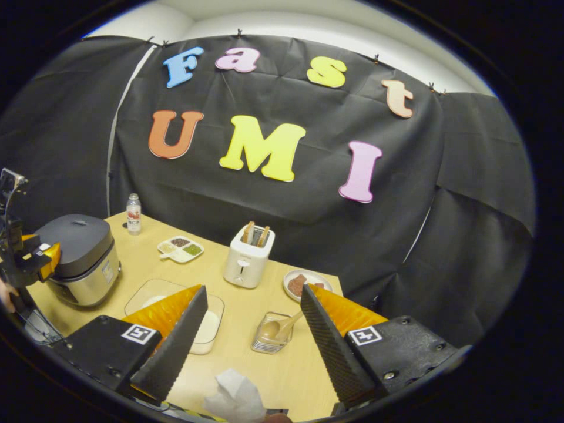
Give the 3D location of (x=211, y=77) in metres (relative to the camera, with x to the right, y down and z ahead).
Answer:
(-0.346, -0.838, 0.748)

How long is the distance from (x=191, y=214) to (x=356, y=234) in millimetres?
845

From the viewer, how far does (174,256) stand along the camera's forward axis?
63.2 centimetres

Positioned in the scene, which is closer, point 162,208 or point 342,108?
point 342,108

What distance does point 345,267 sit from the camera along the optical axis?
939 millimetres

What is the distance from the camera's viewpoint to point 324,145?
84.2cm

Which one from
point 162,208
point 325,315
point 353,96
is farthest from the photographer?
point 162,208

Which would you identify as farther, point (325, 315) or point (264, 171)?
point (264, 171)

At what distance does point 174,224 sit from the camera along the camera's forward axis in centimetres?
92.6

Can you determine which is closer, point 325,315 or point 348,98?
point 325,315

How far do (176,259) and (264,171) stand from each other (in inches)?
23.10

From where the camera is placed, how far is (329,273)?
955 mm

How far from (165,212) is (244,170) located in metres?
0.512

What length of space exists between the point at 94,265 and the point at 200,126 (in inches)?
33.19

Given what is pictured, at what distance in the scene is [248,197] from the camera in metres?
0.902

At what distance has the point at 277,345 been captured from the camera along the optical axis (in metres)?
0.340

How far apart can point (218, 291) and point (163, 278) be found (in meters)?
0.193

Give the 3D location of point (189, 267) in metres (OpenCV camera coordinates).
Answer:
(-0.332, 0.232, 0.614)

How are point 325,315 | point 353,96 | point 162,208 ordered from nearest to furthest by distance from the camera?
point 325,315, point 353,96, point 162,208

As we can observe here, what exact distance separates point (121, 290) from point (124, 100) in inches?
45.48

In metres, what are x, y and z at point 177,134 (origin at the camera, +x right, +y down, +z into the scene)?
(-0.523, -0.463, 0.812)

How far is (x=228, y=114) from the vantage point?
82.6 cm

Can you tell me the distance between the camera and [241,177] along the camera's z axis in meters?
0.885
